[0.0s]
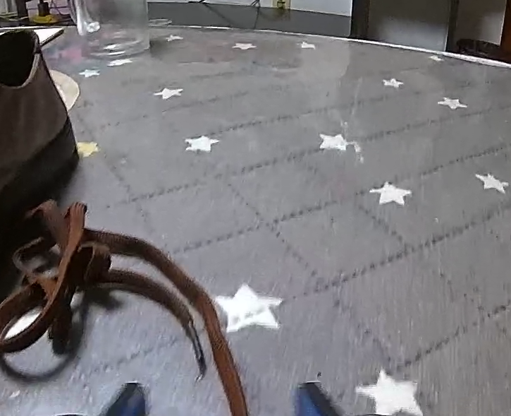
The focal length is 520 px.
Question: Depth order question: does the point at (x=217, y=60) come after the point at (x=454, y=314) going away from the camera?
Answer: yes

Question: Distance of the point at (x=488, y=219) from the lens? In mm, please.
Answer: The point at (x=488, y=219) sits about 265mm away.

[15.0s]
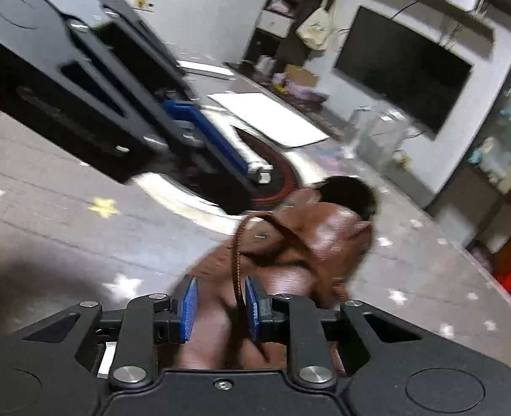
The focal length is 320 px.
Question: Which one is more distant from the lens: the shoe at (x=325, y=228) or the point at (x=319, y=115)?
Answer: That would be the point at (x=319, y=115).

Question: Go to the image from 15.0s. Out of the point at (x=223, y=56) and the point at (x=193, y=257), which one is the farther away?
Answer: It's the point at (x=223, y=56).

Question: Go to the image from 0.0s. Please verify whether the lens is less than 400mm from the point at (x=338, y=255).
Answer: yes

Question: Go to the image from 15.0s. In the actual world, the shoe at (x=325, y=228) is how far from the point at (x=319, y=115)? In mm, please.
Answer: Looks like 2253mm.

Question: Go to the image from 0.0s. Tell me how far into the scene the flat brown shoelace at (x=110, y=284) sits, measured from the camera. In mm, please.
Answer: The camera is 220mm from the flat brown shoelace at (x=110, y=284).

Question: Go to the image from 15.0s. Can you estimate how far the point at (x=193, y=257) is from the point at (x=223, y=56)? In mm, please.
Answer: It's about 2622mm.

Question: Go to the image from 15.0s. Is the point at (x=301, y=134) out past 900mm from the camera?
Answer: no

